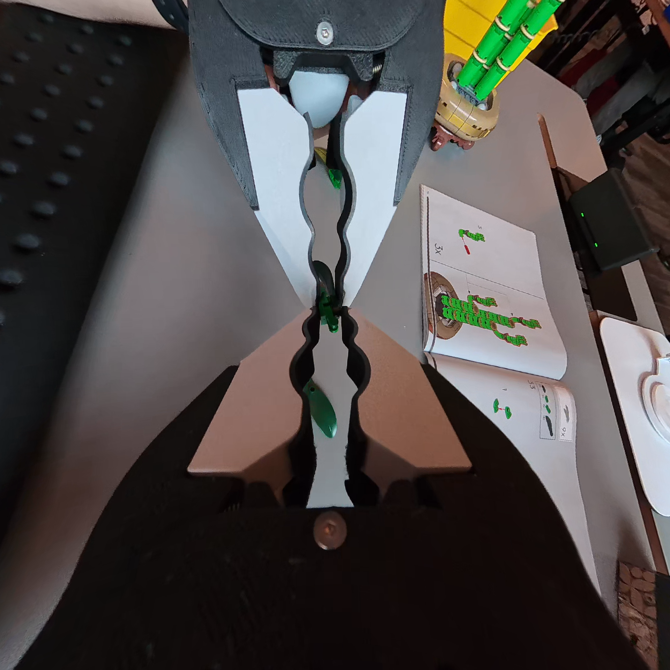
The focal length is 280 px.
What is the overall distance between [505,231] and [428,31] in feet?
1.000

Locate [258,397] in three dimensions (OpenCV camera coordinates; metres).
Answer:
(-0.023, 0.018, 0.083)

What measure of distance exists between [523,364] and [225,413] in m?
0.301

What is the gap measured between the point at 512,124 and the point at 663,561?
1.913ft

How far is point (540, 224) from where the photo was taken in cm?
38.4

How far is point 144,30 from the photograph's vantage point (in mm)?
214

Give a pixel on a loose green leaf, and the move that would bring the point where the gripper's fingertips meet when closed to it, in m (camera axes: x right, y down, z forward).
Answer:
[321,411], offset (-0.008, 0.067, 0.043)

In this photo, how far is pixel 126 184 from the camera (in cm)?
18.4

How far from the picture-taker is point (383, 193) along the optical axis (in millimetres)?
126

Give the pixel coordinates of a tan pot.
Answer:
(471, 94)

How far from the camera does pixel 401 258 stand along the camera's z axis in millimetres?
274

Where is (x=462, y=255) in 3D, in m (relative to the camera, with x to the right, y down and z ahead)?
(0.139, -0.086, 0.306)

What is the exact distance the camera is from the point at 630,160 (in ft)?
8.703

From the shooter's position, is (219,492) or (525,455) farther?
(525,455)

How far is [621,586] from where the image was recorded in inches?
9.73

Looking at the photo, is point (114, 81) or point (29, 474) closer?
point (29, 474)

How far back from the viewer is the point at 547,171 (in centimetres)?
43.7

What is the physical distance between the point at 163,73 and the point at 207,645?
324 millimetres

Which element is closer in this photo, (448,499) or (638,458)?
(448,499)
